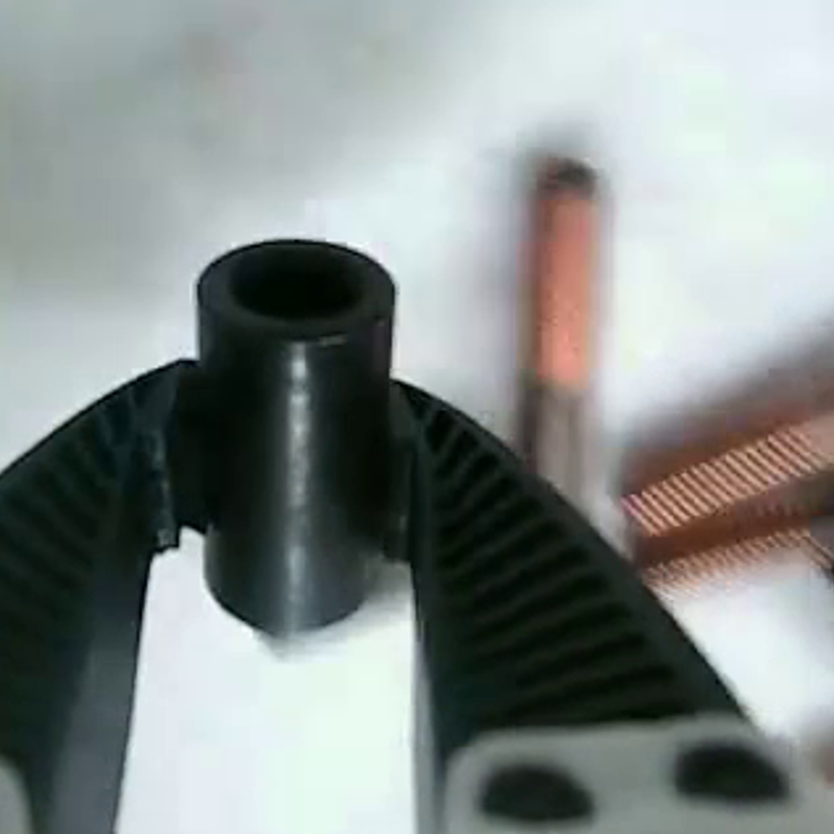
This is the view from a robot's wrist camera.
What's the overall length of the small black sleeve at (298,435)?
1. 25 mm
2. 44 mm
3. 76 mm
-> 2
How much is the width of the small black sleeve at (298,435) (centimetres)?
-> 2.0 cm
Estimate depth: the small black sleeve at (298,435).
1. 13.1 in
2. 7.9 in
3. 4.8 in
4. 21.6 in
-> 3
